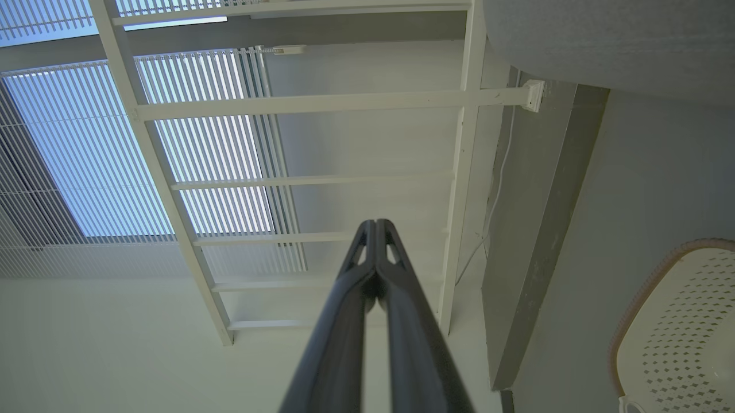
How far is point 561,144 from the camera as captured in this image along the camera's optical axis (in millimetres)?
595

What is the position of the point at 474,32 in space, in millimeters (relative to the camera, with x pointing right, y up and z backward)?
(255, 413, -655)

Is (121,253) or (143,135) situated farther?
(121,253)

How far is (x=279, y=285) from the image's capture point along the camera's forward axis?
105.5cm

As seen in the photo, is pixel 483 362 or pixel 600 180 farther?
pixel 483 362

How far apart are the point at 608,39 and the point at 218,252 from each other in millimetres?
1193

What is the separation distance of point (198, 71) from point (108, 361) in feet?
3.78

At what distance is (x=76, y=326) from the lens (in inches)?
43.23

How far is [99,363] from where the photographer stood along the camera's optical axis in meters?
1.04

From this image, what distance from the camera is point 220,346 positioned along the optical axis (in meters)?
1.07

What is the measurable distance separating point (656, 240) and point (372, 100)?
619 millimetres

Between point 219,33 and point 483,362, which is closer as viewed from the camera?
point 219,33

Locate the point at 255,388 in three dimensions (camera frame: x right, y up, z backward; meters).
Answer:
(-0.408, -0.668, -1.008)

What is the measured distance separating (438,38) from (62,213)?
155.5cm

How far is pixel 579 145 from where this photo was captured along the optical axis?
58.6 cm

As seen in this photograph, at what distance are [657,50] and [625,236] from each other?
0.51m

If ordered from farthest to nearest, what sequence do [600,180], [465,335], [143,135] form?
[465,335] → [143,135] → [600,180]

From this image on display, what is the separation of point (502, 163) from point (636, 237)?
38.6 cm

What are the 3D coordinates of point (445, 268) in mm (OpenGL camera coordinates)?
(273, -219, -979)

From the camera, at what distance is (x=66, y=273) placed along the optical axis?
1.19 metres

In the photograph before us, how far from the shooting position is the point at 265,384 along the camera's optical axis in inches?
39.93

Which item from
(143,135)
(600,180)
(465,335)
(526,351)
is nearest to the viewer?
(600,180)

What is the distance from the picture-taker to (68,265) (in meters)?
1.17
